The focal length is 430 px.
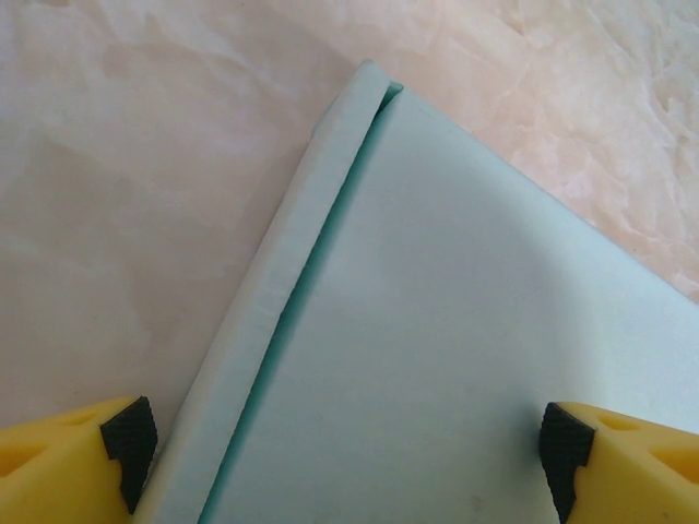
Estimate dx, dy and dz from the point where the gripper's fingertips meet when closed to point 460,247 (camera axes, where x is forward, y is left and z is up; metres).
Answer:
(0.001, -0.025, 0.038)

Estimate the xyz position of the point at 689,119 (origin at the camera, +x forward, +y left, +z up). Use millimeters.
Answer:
(195, -159, 67)

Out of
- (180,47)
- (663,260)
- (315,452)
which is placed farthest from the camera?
(663,260)

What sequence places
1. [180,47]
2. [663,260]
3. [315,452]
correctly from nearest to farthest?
[315,452], [180,47], [663,260]

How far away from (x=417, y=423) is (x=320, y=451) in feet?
0.071

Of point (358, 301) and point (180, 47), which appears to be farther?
point (180, 47)

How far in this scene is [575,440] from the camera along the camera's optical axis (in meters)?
0.081

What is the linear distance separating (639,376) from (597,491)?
0.158 ft

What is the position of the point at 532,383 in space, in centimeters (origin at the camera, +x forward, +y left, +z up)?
(9.7, -4.3, -2.7)

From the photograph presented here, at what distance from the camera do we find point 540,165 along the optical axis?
15.4cm

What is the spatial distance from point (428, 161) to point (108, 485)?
9.1 cm

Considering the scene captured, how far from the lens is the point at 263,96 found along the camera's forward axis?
4.53 inches

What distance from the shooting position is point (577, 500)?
81 millimetres

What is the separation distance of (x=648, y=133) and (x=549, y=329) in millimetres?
137

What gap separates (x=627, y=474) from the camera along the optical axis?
0.067 meters

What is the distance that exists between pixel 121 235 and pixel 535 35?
0.518 feet

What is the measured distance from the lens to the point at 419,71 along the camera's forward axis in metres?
0.136

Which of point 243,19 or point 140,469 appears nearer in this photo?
point 140,469

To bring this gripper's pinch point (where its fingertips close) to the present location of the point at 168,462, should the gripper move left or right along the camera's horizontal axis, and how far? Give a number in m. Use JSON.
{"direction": "left", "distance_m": 0.033}

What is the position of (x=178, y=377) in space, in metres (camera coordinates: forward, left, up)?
(0.102, 0.039, -0.027)

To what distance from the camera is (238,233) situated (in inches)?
4.32

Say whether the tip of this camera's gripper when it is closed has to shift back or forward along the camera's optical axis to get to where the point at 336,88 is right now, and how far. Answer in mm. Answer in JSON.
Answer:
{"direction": "forward", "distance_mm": 30}

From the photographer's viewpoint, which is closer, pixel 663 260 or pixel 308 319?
pixel 308 319

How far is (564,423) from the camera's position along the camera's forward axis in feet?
0.276

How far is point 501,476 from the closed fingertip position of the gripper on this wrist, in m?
0.037

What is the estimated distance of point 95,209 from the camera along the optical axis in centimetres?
9.7
